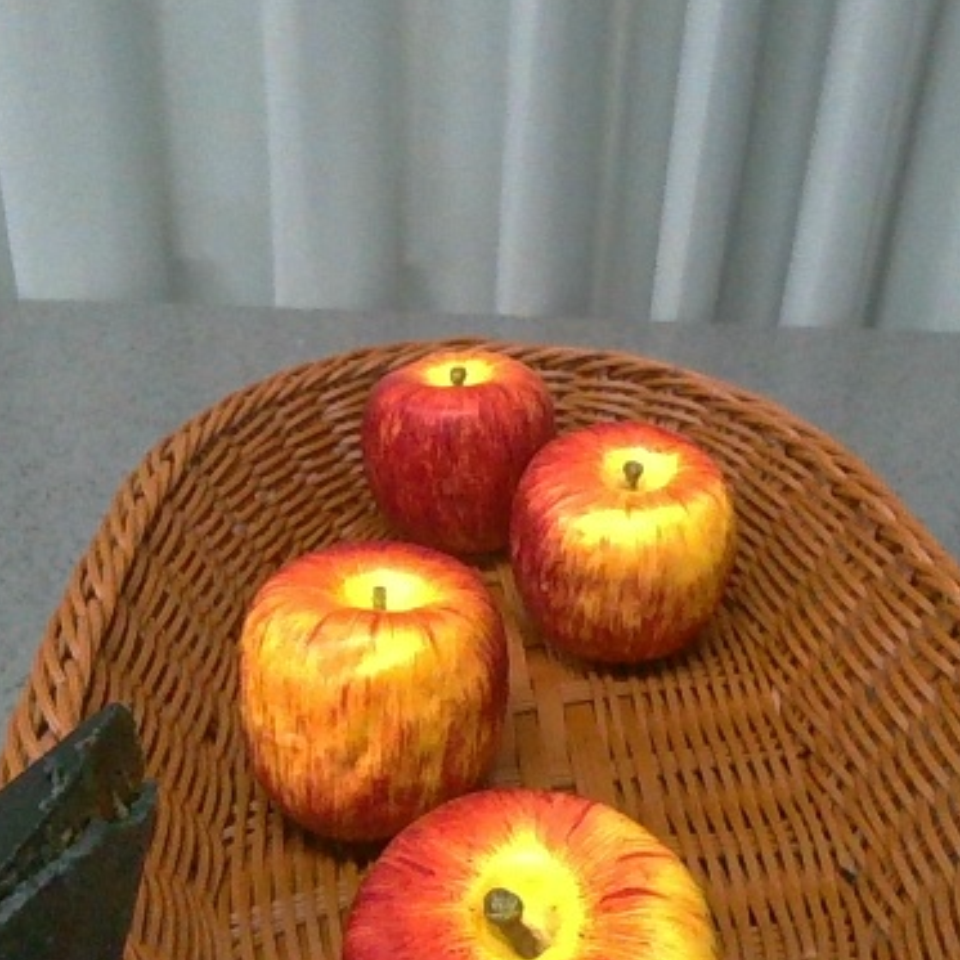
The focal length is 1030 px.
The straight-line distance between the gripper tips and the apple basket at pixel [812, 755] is 221 millimetres.
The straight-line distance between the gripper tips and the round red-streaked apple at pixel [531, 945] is 88 millimetres.
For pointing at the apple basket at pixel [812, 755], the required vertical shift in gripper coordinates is down.
